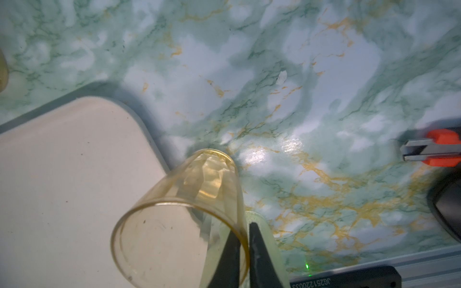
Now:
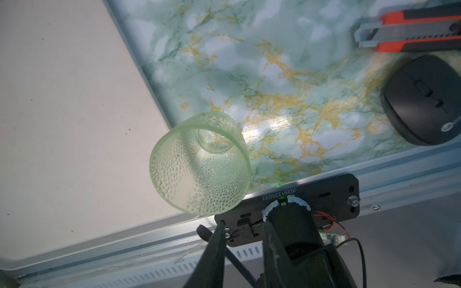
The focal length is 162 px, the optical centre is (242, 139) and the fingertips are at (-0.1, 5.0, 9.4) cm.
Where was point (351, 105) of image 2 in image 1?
[393, 205]
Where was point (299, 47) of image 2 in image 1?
[337, 156]
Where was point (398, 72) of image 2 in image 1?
[450, 184]
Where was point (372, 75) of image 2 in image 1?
[418, 179]
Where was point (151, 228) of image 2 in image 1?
out of view
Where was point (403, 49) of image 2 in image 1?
[457, 165]
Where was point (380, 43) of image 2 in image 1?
[429, 156]
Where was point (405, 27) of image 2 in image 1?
[459, 146]
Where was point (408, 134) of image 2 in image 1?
[454, 235]
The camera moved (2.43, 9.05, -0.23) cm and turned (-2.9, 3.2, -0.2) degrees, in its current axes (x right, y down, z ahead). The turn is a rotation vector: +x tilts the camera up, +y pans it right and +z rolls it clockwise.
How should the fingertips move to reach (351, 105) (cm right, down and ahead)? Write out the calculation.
Same point in image 1: (393, 205)
Lens distortion: small
With the camera's turn undone = (393, 205) rotated by (2.9, -3.2, 0.2) degrees = (374, 193)
Shift in y = 193 − 105 = 88 px
Pixels from centre = 193 − 139 = 54 px
Depth = (focal length × move down − pixels from centre × move ahead) / shift = (162 × 9.05 − 54 × (-0.23)) / 88 = (1466.1 − (-12.42)) / 88 = 1478.52 / 88 = 16.8 cm
Right of the camera ≈ 11.2 cm
Down from the camera ≈ -3.3 cm
Offset = (right, down, depth) − fingertips = (11.2, -3.3, 16.8) − (-0.1, 5.0, 9.4) = (11.3, -8.3, 7.4) cm
Between the fingers? no
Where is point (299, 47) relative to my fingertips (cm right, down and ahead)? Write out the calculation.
Same point in image 1: (337, 156)
Lens distortion: small
With the camera's turn undone = (337, 156) rotated by (2.9, -3.2, 0.2) degrees = (325, 148)
Shift in y = 148 − 47 = 101 px
Pixels from centre = 148 − 139 = 9 px
Depth = (focal length × move down − pixels from centre × move ahead) / shift = (162 × 9.05 − 9 × (-0.23)) / 101 = (1466.1 − (-2.07)) / 101 = 1468.17 / 101 = 14.5 cm
Right of the camera ≈ 5.0 cm
Down from the camera ≈ -7.7 cm
Offset = (right, down, depth) − fingertips = (5.0, -7.7, 14.5) − (-0.1, 5.0, 9.4) = (5.1, -12.7, 5.1) cm
Between the fingers? no
